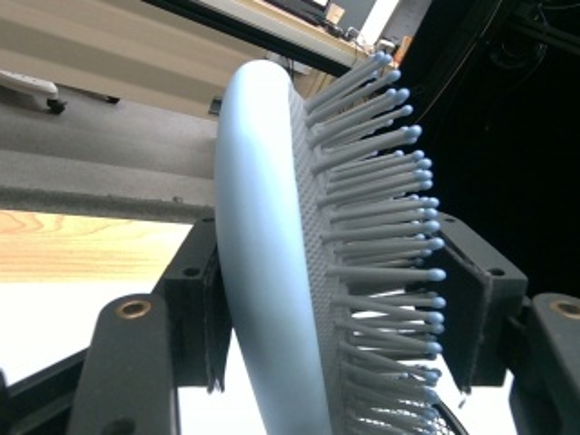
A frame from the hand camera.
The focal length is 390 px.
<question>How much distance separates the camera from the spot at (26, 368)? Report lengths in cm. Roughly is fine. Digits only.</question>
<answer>20</answer>
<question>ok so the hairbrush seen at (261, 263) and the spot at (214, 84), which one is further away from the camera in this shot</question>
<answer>spot at (214, 84)</answer>
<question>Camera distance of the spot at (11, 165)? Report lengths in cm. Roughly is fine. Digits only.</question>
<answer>122</answer>
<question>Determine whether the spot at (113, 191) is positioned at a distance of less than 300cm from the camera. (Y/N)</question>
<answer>Y.</answer>
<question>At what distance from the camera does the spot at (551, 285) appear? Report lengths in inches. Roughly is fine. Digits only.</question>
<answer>44</answer>
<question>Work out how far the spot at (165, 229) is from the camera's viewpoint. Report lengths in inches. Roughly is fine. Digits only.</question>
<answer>14</answer>
